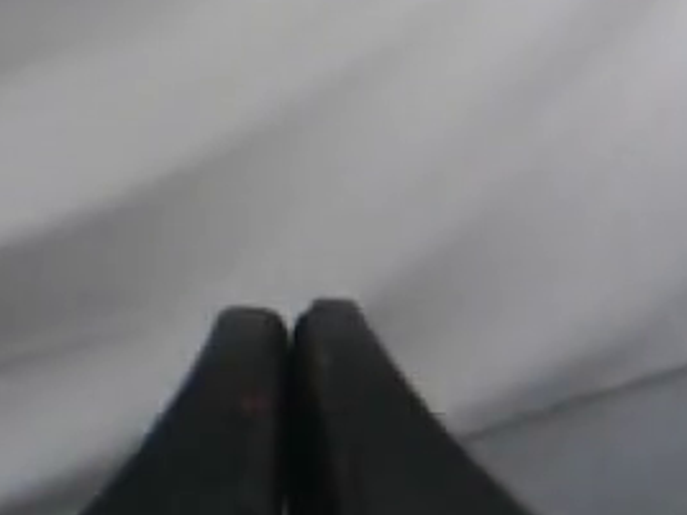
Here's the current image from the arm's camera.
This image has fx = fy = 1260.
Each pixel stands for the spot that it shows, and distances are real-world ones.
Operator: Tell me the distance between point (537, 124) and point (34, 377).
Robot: Approximately 52.8 centimetres.
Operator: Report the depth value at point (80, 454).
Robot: Approximately 124.4 centimetres.
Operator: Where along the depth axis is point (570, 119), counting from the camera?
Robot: Approximately 111.7 centimetres.
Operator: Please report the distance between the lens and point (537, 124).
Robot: Approximately 111.9 centimetres.
